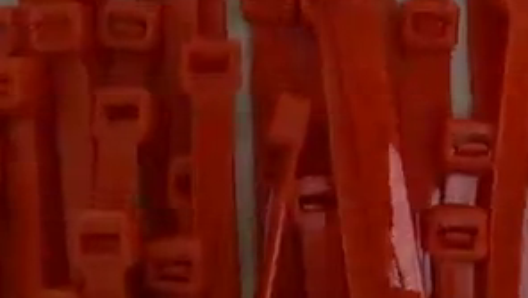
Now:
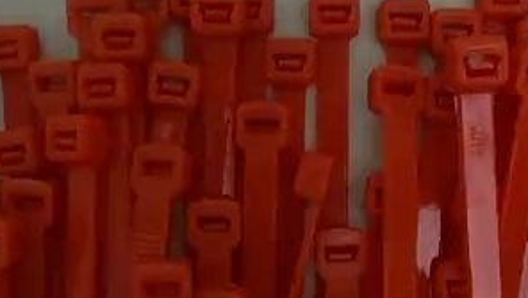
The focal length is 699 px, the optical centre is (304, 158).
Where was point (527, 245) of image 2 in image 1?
[527, 184]
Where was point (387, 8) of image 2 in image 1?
out of view
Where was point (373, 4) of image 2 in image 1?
out of view
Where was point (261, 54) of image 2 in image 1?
out of view
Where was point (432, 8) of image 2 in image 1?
out of view
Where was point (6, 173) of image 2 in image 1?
out of view
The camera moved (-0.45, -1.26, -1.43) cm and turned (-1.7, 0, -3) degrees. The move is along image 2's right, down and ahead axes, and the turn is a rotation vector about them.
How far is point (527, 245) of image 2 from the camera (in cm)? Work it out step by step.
In image 1: (527, 184)
Lens distortion: small
Corrected for the turn = (527, 184) rotated by (1.7, 0, 3) degrees = (526, 175)
Disparity in y = 175 − 245 = -70 px
Pixels from centre = 175 − 158 = 17 px
Depth = (focal length × move down − pixels from centre × move ahead) ÷ disparity = (699 × (-1.26) − 17 × (-1.43)) ÷ (-70) = (-880.74 − (-24.31)) ÷ (-70) = -856.43 ÷ (-70) = 12.2 cm
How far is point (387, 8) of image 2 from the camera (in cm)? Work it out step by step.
In image 1: out of view, so can't triangulate
Depth by eye ≈ 12.4 cm
